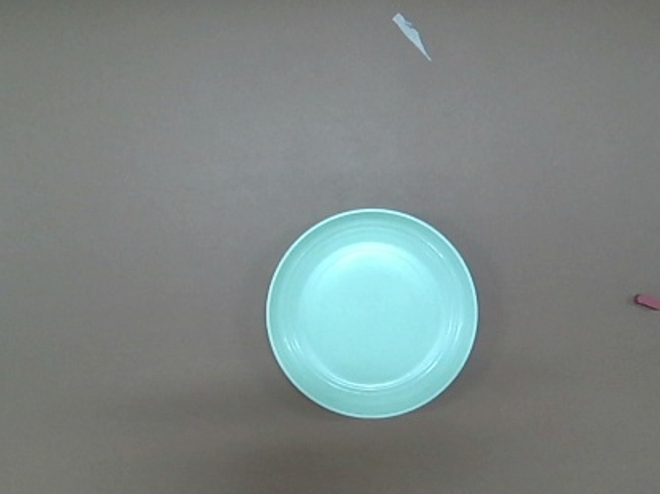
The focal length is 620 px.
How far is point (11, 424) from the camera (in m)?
0.61
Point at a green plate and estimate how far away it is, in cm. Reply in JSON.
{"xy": [370, 303], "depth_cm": 59.8}
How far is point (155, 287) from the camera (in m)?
0.60
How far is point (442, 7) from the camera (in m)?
0.58
